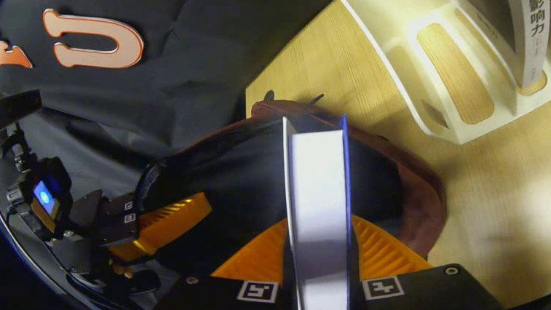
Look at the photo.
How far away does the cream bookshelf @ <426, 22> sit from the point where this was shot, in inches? Maybe 9.6 in.
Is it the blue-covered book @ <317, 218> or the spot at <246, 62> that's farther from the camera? The spot at <246, 62> is the more distant one.
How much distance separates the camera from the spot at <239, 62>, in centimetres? Depth: 60.9 cm.
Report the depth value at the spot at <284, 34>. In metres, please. The camera is 0.517 m from the spot at <284, 34>.
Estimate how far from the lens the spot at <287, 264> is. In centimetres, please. I'd estimate 10.2 cm.
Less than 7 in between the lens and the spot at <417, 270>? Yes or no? Yes.
